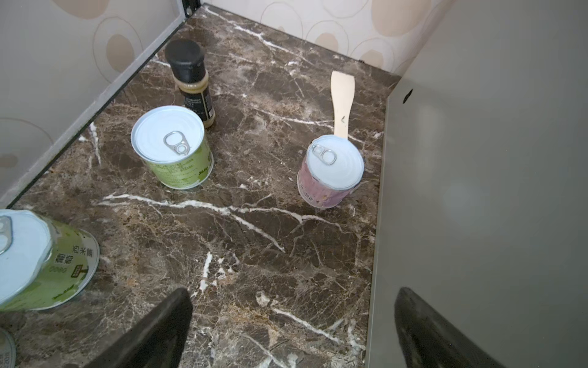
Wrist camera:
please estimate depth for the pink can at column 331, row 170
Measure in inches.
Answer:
Approximately 10.0 inches.
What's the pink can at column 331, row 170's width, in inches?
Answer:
Something like 2.8 inches.
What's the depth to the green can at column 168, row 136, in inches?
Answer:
9.2 inches.
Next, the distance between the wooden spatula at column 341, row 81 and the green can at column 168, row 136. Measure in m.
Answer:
Approximately 0.333 metres.
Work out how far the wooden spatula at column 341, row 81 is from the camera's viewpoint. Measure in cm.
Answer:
That's 41.4 centimetres.
